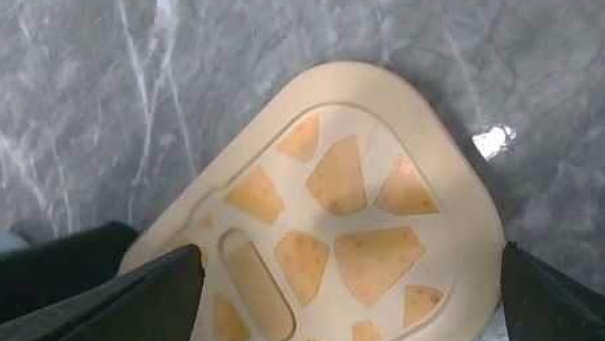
the food at x=375, y=257 breadth (cm):
2.1
